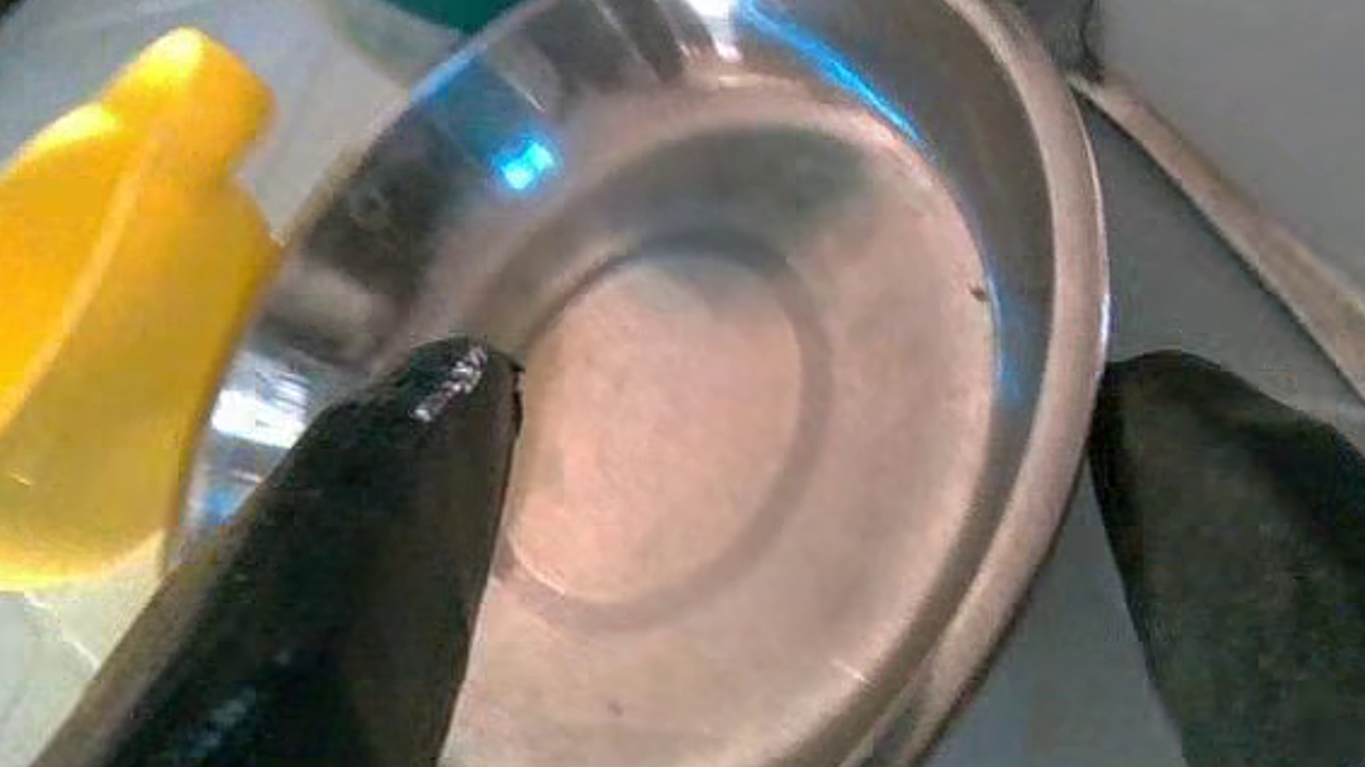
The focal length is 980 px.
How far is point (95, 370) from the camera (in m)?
0.18
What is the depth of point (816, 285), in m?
0.16
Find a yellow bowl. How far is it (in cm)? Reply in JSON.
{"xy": [109, 261], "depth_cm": 18.3}
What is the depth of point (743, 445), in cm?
15.3
